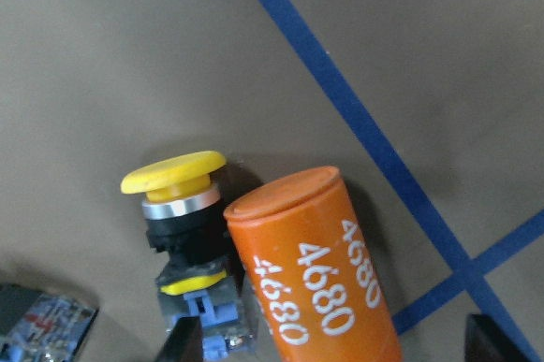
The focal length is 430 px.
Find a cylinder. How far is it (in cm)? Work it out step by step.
Position in the image: (294, 228)
Edge pixels: (262, 308), (373, 268)
Size in pixels = sqrt((373 - 262)^2 + (308 - 268)^2) = 118 px
Physical size: about 4.4 cm
Distance = focal length * physical size / size in pixels = 430 * 4.4 / 118 = 16.0 cm
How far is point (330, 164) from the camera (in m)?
0.188
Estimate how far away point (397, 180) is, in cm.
19.0
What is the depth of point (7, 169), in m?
0.182
